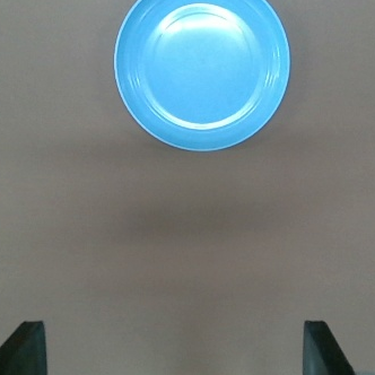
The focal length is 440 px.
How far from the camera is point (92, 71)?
51.1cm

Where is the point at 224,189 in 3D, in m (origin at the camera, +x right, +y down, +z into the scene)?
(0.047, 0.002, 0.553)

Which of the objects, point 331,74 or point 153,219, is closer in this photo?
point 331,74

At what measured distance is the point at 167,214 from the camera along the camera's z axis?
1.852 ft

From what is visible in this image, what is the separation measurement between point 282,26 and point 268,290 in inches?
13.44

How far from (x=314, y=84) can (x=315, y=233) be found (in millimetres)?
193

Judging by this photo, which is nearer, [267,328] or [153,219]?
[153,219]

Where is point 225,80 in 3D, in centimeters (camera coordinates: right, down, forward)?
(4.5, -12.5, 50.7)

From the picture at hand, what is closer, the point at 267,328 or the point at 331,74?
the point at 331,74

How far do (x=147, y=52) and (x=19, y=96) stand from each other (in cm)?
16.2

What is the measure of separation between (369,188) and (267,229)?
141 millimetres

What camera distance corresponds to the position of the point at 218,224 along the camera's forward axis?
567 millimetres

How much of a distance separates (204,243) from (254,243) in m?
0.065

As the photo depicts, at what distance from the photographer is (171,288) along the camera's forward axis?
23.52 inches

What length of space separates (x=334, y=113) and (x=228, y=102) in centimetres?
13.1

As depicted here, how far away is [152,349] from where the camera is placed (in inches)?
24.75

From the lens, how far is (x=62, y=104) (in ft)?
1.720

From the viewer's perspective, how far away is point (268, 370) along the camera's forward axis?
2.091ft

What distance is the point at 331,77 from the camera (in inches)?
19.98

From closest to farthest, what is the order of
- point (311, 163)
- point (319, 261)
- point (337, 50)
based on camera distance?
1. point (337, 50)
2. point (311, 163)
3. point (319, 261)

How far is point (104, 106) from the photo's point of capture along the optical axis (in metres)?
0.524

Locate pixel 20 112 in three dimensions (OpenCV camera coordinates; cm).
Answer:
(-20.0, -9.1, 52.8)

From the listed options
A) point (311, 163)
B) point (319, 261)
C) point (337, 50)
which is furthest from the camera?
point (319, 261)
